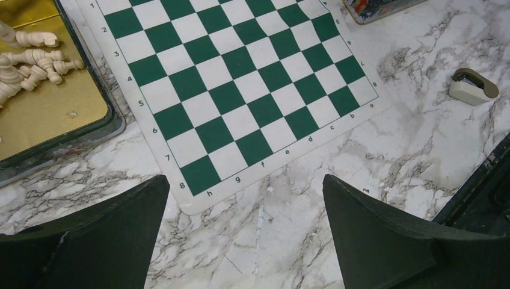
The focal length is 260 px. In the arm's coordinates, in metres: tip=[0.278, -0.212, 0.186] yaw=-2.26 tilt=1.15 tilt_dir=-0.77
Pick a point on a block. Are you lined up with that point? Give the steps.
Block: at (473, 87)
Spot straight below the gripper: (225, 201)
Gap right in the image ≈ 0.369 m
Gap up in the image ≈ 0.169 m
Image right, in the arm's axes = (cos(yaw), sin(yaw)) = (cos(-2.26), sin(-2.26)) = (-0.636, -0.772)
Image up, in the arm's axes = (-sin(yaw), cos(yaw)) = (0.772, -0.636)
Move = gap right × image right + gap up × image up = 0.369 × (-0.636, -0.772) + 0.169 × (0.772, -0.636) = (-0.104, -0.392) m
Target = tip + move = (0.278, -0.212) + (-0.104, -0.392) = (0.174, -0.604) m
Distance to move = √((-0.104)² + (-0.392)²) = 0.406 m
Lined up (within 0.02 m)? 0.406 ≥ 0.02, so no
